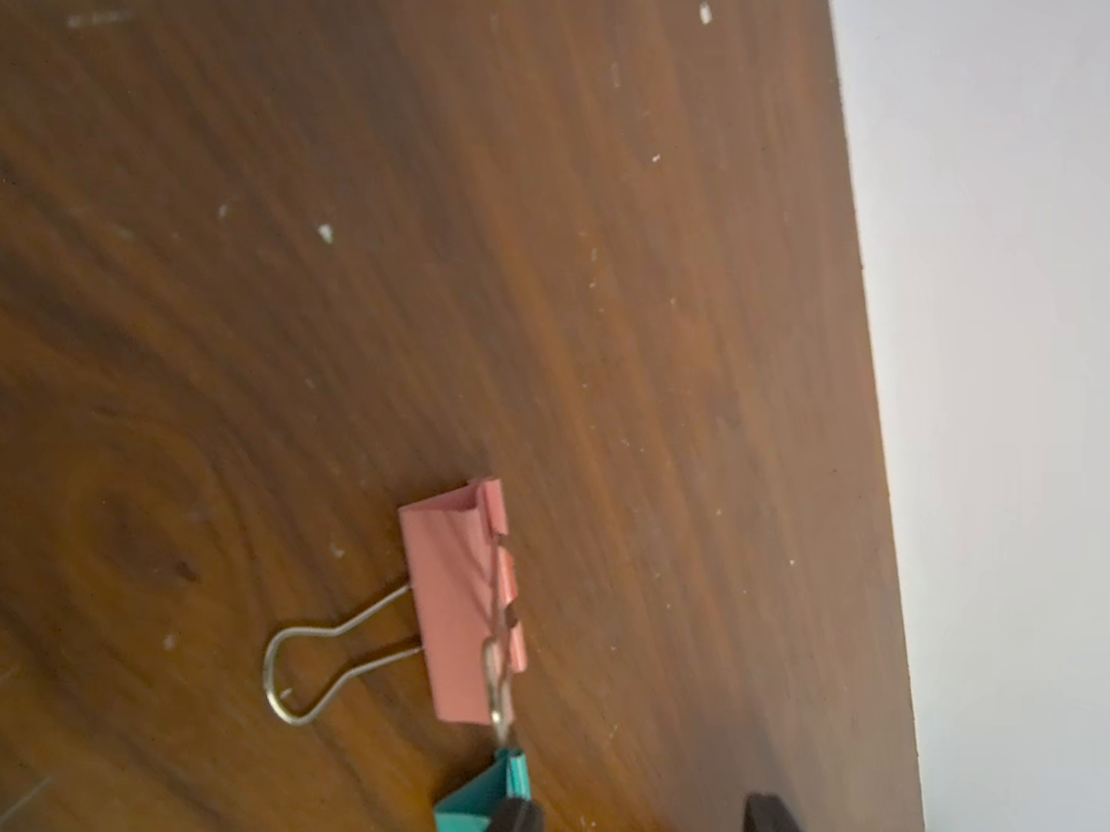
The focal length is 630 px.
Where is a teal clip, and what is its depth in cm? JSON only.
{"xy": [463, 810], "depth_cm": 16.2}
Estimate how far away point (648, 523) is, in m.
0.231
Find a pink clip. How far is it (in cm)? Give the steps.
Location: (451, 527)
Endpoints: (448, 493), (489, 723)
Size in the image = sqrt((489 - 448)^2 + (723 - 493)^2) = 234 px
Real size: about 5.7 cm
Depth = focal length * real size / size in the image = 630 * 5.7 / 234 = 15.3 cm
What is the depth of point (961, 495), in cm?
48.5
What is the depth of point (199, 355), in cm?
11.2
